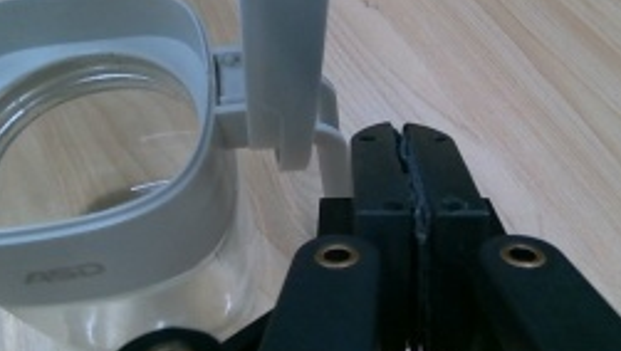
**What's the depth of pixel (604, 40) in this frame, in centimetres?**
Its depth is about 27.8 cm.

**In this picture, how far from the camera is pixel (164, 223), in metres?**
Its depth is about 0.122 m.

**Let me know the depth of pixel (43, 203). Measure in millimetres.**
Close to 236 mm.

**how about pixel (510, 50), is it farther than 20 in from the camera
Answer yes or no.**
no

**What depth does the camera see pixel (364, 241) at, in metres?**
Its depth is about 0.075 m.

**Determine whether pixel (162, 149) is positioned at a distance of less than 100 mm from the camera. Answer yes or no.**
no

